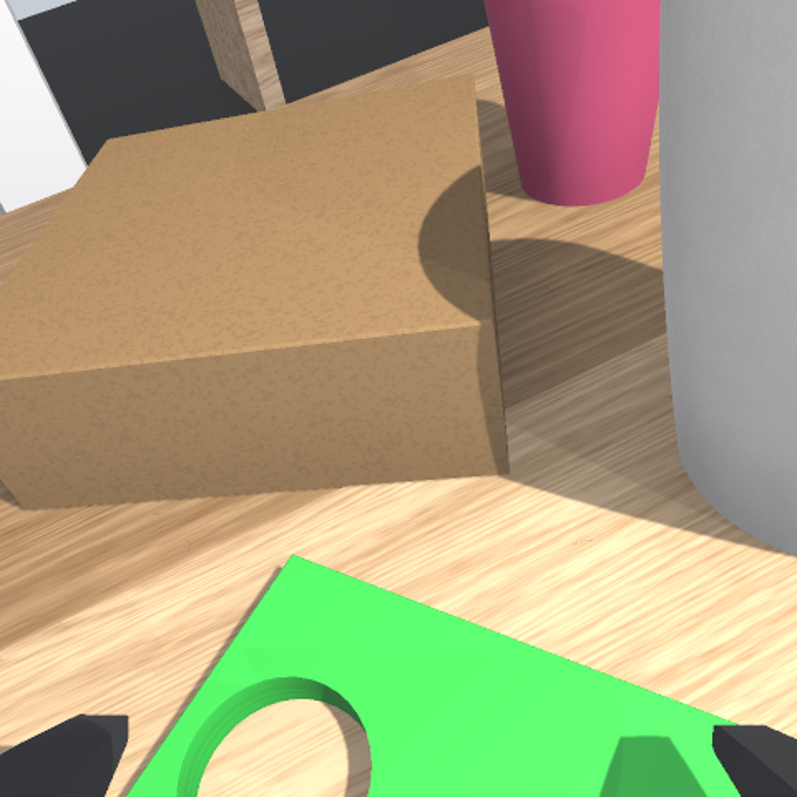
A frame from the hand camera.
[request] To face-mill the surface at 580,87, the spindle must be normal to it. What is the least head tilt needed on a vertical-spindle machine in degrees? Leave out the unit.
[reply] 83
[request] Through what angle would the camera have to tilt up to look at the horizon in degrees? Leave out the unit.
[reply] 42
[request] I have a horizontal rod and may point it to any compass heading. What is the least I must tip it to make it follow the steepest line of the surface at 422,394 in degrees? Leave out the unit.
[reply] 90
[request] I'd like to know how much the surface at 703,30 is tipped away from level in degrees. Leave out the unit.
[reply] 89
